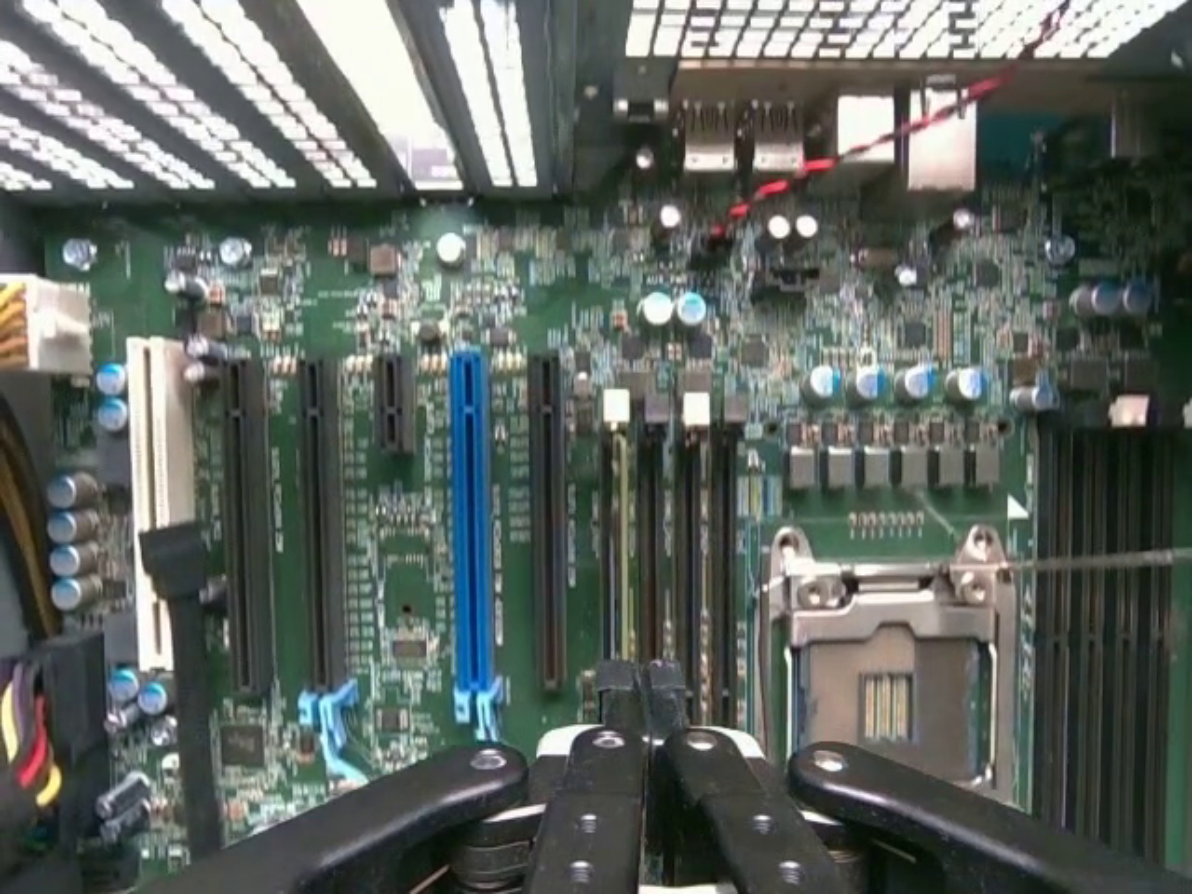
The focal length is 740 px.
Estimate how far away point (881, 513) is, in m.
0.209
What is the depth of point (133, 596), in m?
0.204
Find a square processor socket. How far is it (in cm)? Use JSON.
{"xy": [904, 647], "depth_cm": 20.8}
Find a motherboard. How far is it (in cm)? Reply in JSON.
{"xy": [490, 451], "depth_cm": 20.5}
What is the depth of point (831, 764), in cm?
10.0
